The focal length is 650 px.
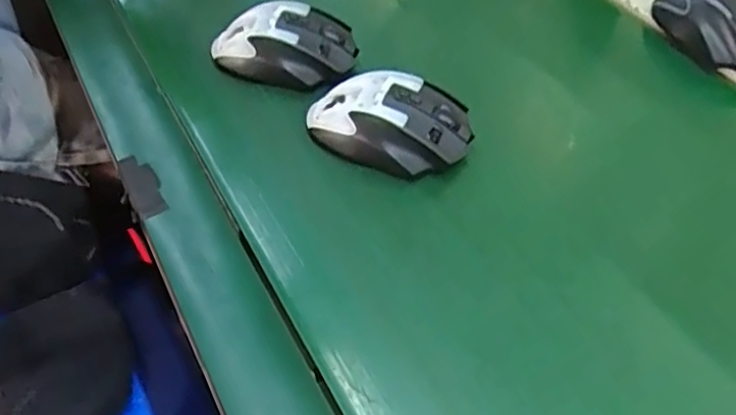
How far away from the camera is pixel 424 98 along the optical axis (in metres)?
0.46

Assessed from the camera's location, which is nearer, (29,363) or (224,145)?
(29,363)

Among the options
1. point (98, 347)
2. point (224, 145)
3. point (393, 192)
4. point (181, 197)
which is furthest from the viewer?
point (224, 145)

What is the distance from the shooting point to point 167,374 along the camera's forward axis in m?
0.56

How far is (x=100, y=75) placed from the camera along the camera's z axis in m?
0.51

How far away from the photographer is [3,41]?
0.84m

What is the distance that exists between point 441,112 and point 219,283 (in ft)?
0.64

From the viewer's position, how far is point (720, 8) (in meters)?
0.55

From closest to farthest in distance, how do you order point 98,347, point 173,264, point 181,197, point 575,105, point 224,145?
point 173,264 < point 181,197 < point 98,347 < point 224,145 < point 575,105

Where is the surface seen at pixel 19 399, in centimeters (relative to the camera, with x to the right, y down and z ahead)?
(-27.0, 14.9, 48.1)

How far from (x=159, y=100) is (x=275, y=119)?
0.383ft

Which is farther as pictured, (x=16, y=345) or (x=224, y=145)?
(x=224, y=145)

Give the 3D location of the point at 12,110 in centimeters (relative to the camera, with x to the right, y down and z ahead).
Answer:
(-40.7, -11.2, 72.3)

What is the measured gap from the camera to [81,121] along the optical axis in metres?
0.74

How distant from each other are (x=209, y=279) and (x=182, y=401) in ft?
0.76

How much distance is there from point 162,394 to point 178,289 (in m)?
0.22

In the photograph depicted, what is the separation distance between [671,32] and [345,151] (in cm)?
30.4

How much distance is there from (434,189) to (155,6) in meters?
0.39

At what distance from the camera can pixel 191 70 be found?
608 mm

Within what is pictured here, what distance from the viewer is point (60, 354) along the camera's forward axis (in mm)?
528

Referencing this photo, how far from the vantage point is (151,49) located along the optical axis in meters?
0.63

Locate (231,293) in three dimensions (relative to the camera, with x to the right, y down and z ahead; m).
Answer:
(-0.080, 0.050, 0.377)

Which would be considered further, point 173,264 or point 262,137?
point 262,137
